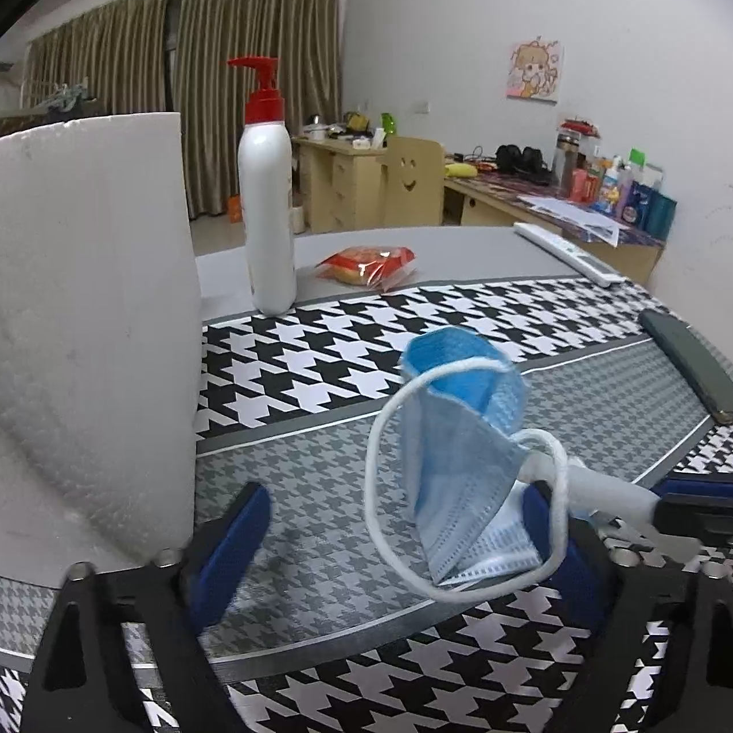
Straight-line distance, the red snack packet near (381, 268) to the black phone near (674, 338)?
=> Approximately 30.5 centimeters.
What is the longest measurement of the red snack packet near (381, 268)?
=> Approximately 8.6 centimeters.
